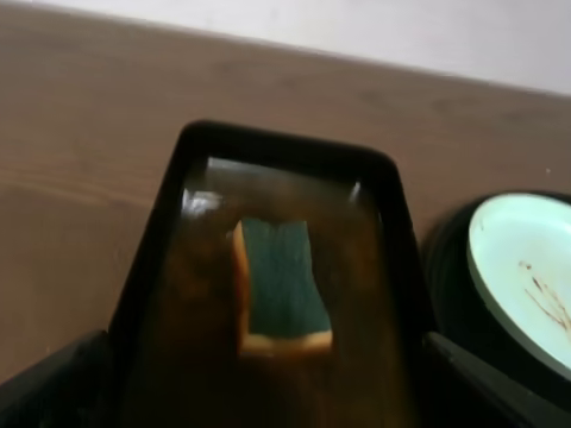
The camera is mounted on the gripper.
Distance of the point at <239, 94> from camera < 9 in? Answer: No.
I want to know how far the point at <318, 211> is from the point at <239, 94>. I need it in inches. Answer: 8 in.
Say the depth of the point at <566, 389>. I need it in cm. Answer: 27 cm.
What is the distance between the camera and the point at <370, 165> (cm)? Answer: 35 cm.
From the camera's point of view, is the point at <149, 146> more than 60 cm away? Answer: No.
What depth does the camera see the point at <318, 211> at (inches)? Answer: 13 in.
